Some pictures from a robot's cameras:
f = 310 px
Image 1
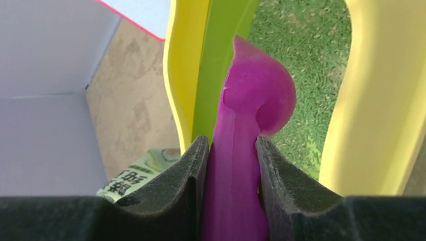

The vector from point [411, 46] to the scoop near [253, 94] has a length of 0.10 m.
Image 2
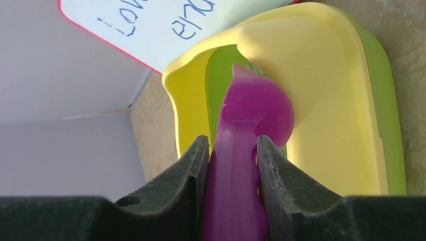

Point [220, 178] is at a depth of 0.12 m.
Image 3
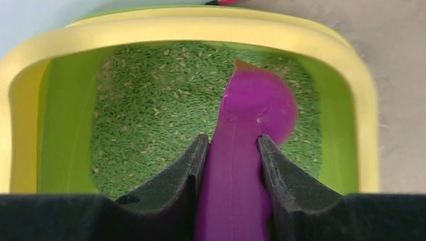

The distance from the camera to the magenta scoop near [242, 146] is 0.13 m.
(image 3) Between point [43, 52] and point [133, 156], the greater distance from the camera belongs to point [133, 156].
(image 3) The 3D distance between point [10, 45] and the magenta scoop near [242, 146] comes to 0.26 m.
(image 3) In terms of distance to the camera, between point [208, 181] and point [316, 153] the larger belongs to point [316, 153].
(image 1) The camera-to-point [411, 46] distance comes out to 0.18 m.
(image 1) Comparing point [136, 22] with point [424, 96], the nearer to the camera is point [424, 96].
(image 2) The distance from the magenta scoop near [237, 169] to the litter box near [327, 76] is 0.15 m.
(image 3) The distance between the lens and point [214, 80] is 0.32 m.
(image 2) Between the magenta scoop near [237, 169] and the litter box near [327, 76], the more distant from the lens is the litter box.
